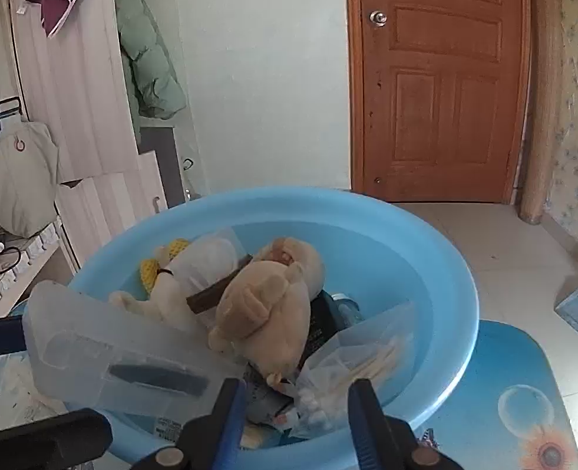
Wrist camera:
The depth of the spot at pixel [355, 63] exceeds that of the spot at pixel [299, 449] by 128 centimetres.
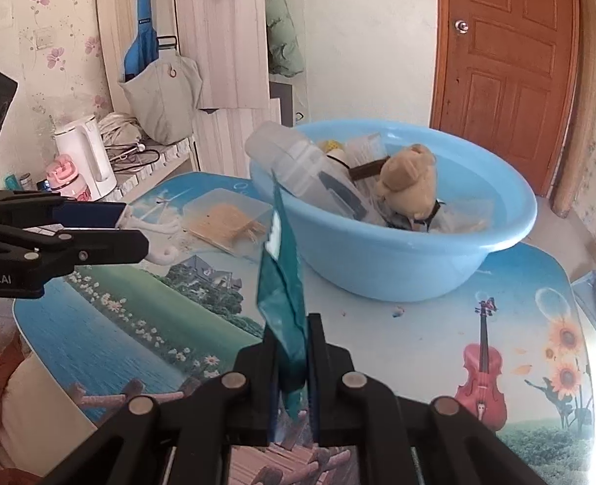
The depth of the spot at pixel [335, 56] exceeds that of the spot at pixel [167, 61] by 56 centimetres.
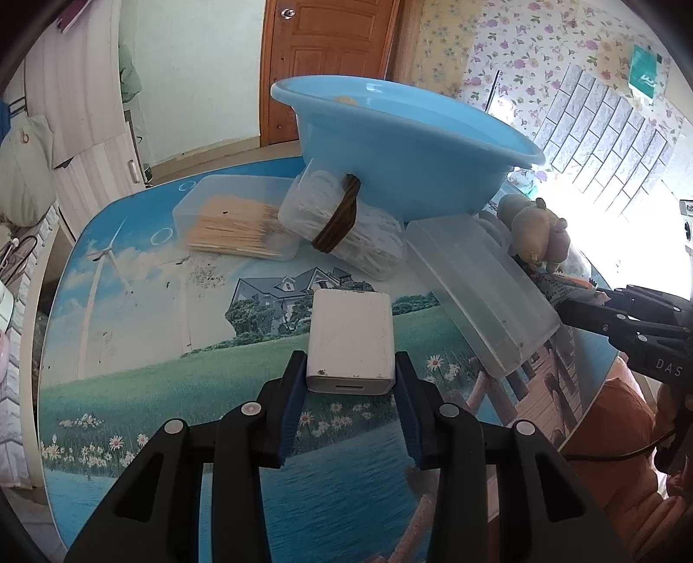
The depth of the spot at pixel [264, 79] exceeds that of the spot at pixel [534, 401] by 96 centimetres.
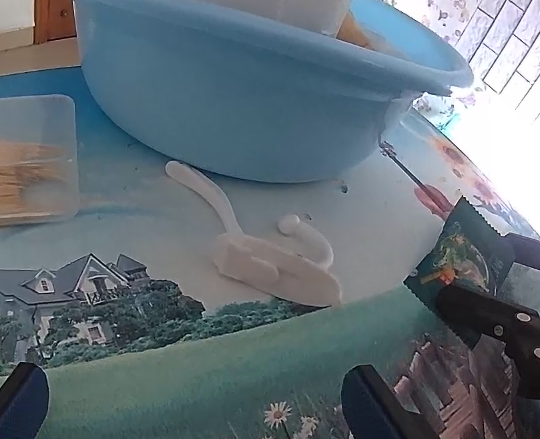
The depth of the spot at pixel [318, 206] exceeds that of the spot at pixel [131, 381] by 10 centimetres.
